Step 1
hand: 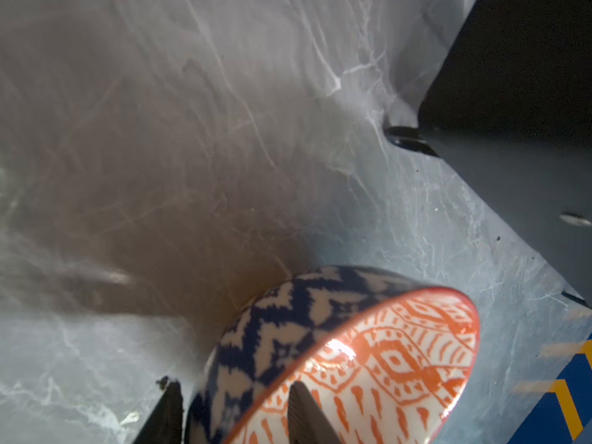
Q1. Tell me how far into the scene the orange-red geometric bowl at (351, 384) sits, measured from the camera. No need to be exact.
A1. 139 mm.

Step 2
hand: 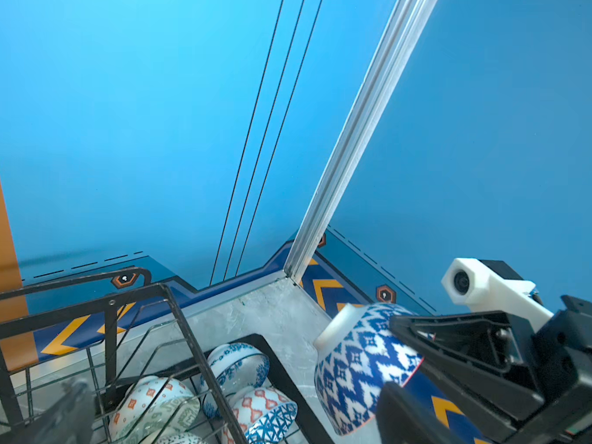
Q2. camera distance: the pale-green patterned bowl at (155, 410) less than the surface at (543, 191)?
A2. Yes.

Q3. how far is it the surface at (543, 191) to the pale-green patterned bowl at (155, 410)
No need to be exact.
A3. 599 mm.

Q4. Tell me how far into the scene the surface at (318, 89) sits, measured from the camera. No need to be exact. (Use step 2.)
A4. 531 mm.

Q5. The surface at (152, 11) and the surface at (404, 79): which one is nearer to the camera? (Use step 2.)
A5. The surface at (152, 11).

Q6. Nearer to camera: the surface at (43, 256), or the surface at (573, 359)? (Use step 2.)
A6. The surface at (573, 359).

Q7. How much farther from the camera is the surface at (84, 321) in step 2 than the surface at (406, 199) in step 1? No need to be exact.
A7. 254 mm.

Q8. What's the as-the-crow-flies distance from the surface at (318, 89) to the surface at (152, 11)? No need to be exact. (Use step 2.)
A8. 308 mm.

